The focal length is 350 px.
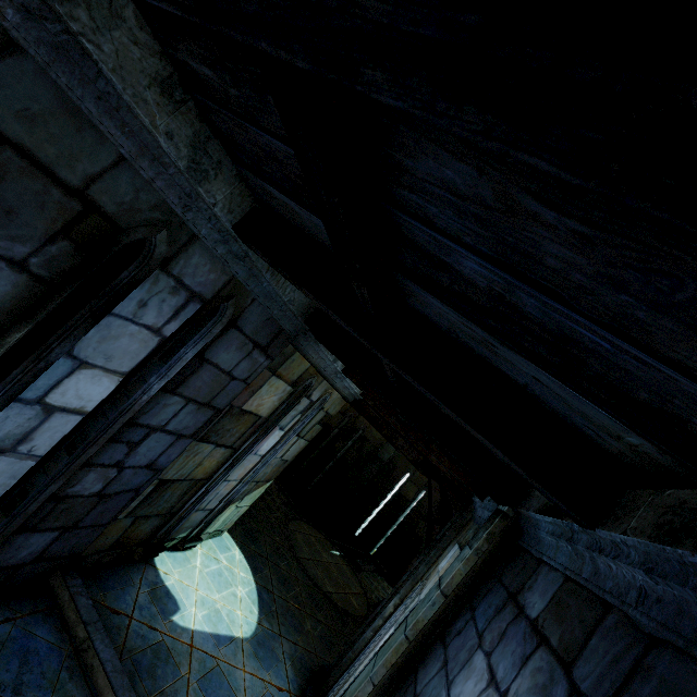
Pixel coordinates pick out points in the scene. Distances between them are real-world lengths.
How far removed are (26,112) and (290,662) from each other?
7686mm

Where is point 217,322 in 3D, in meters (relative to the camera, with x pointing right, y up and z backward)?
(-1.29, 0.25, -3.41)

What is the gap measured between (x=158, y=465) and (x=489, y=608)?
369cm

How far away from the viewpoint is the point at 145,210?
2.32 meters

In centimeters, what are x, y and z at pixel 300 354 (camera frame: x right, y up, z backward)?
(-69, -9, -500)

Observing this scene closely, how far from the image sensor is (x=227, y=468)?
5.58 m

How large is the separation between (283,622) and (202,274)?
22.5ft

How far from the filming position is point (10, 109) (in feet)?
5.34

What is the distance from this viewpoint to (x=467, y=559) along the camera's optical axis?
121 inches

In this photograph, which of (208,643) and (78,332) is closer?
(78,332)

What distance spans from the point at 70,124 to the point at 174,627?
228 inches

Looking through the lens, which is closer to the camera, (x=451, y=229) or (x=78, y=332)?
(x=451, y=229)

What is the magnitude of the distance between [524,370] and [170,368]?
3063 millimetres

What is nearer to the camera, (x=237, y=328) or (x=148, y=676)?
(x=237, y=328)

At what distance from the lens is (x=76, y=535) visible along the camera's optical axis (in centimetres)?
386

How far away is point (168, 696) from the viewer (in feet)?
13.0

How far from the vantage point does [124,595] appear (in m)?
4.54

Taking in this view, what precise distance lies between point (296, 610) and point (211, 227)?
7826 mm

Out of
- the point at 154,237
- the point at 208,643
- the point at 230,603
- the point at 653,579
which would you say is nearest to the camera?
the point at 653,579

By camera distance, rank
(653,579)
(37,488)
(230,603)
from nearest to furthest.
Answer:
(653,579) < (37,488) < (230,603)

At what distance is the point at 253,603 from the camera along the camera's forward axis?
6344mm

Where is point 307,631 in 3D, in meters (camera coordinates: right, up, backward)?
(-0.81, -5.63, -6.95)

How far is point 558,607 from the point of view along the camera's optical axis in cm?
166
